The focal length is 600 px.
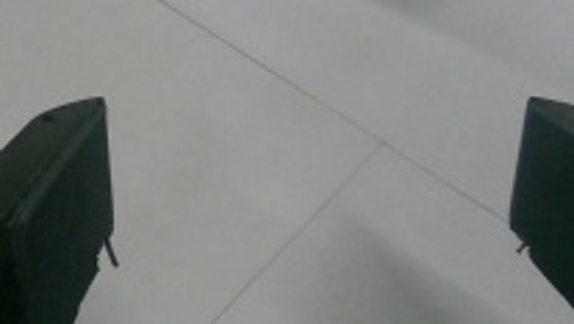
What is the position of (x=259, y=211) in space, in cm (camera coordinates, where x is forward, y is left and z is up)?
(14.9, 0.7, -1.2)

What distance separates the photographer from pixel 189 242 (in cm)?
14.6

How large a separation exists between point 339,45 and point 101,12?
0.078 meters

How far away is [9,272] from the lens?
65mm

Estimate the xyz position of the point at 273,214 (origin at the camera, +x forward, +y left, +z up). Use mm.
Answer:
(149, 4, -13)

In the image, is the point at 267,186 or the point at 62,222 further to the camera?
the point at 267,186

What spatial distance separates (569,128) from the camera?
3.41 inches

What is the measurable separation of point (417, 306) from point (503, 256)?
2.3 cm

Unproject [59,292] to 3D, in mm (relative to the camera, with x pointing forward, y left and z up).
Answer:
(77, 29, -16)

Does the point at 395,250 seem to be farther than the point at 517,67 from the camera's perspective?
No

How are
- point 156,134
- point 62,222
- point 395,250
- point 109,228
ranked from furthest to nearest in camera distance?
point 156,134 → point 395,250 → point 109,228 → point 62,222

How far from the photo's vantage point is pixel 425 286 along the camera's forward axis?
0.449 feet

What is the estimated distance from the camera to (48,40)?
0.607ft

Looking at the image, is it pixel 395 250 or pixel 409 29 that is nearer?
pixel 395 250

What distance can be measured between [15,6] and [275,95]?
0.098 metres

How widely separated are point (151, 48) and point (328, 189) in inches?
2.84

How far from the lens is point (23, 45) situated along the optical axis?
7.29 inches

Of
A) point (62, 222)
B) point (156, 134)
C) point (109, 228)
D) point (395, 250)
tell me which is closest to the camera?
point (62, 222)

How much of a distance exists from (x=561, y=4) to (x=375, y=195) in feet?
0.279

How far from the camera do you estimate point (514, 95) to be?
0.530ft

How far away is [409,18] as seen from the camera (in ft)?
0.585

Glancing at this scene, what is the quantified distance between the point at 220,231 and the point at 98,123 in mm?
62

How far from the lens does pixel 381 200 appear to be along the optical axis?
0.148 metres
